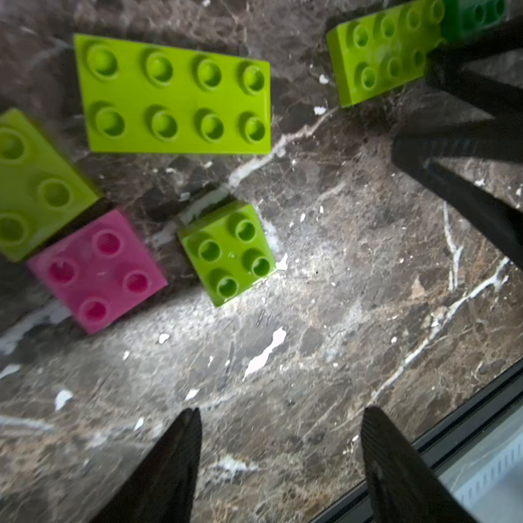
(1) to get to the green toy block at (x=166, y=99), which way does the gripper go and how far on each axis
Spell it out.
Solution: one inch to the left; three inches up; two inches forward
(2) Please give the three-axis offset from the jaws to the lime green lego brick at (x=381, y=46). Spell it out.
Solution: two inches to the right; four inches up; four inches forward
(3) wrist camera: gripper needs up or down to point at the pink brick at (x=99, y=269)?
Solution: up
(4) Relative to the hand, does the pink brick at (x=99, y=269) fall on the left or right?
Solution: left
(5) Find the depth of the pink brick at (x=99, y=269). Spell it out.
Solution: four inches
